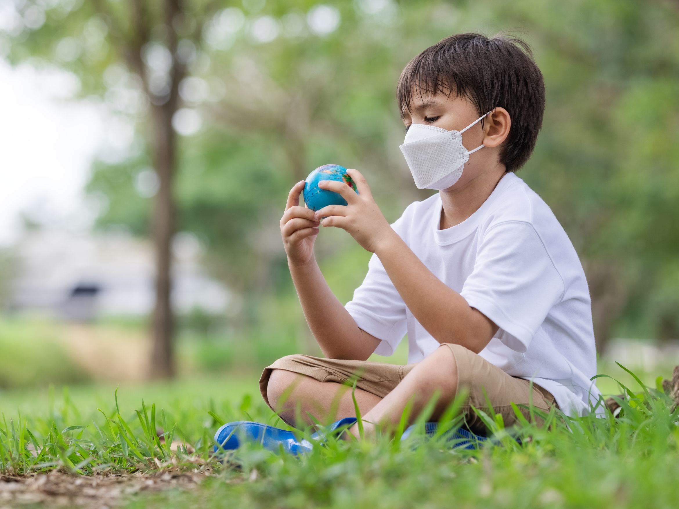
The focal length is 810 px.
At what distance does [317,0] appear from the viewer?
12430 mm

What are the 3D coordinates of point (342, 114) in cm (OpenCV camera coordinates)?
(8, -324, 1879)

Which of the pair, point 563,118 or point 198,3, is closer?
point 198,3

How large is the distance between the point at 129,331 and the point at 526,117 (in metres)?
17.2

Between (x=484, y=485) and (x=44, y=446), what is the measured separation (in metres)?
1.48

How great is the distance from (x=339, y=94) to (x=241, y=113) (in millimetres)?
2220

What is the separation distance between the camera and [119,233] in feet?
103

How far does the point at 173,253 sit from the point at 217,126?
24.5ft

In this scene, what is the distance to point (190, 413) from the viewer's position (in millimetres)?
3637

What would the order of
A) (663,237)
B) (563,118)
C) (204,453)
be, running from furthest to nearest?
(563,118), (663,237), (204,453)

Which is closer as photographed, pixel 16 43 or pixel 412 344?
pixel 412 344

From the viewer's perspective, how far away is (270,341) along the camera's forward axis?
19.8 metres

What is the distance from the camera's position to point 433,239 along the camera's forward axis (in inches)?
111

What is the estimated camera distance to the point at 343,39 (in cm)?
1503

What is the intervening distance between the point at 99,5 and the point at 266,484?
10784 millimetres

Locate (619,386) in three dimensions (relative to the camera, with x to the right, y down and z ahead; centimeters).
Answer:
(94, 44, 276)

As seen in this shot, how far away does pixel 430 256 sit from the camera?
111 inches

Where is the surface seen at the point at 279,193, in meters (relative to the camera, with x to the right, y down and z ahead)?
(-1.89, -1.93, 25.67)

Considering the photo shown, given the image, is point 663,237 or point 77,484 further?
point 663,237

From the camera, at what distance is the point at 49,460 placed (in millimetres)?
2502

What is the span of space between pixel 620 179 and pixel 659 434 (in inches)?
538

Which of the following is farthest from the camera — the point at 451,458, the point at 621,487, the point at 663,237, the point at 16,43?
the point at 663,237

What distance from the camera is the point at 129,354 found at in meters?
16.0
